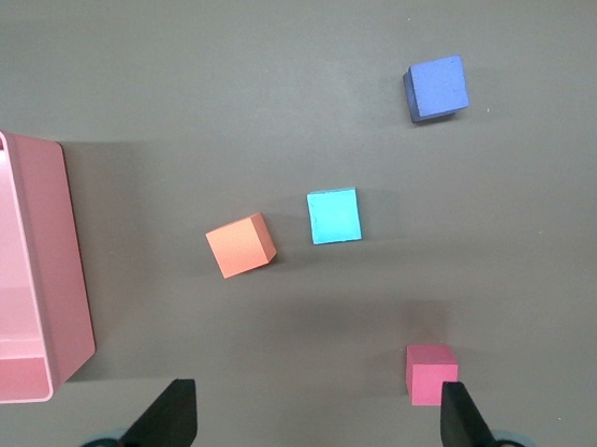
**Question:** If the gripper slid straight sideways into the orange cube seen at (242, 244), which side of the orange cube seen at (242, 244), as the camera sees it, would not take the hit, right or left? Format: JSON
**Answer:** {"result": "left"}

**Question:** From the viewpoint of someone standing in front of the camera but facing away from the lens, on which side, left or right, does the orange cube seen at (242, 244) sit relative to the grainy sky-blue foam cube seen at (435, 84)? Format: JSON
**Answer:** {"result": "left"}

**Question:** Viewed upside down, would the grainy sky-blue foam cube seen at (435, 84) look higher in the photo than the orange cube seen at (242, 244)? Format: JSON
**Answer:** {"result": "no"}

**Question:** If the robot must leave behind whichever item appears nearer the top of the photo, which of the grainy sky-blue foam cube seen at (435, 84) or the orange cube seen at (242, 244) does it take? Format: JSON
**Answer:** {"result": "the orange cube"}

